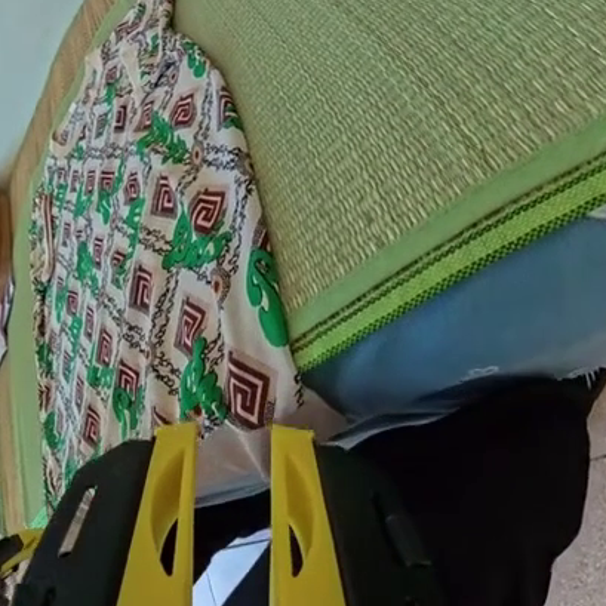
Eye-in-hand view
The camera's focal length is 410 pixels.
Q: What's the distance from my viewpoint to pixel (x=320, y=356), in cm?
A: 21.2 centimetres.
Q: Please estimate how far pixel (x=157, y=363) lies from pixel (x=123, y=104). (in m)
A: 0.360 metres.
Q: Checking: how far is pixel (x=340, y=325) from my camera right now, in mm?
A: 207 millimetres.
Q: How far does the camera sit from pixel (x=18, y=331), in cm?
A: 78.9 centimetres.
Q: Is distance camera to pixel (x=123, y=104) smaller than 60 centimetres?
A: Yes.
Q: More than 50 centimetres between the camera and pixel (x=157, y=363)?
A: No.
